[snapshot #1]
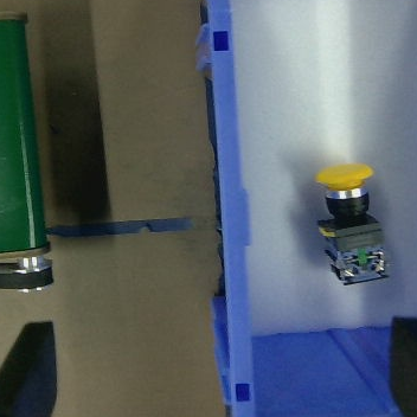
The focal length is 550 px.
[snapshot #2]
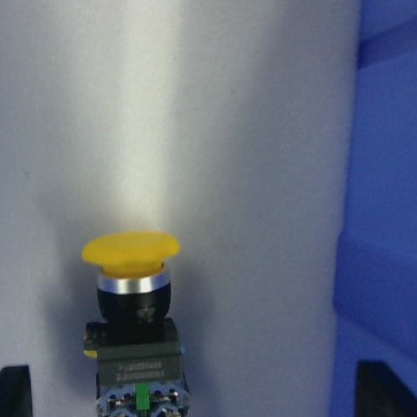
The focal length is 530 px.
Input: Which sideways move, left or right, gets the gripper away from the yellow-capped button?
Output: right
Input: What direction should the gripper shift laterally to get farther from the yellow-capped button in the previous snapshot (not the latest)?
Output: left
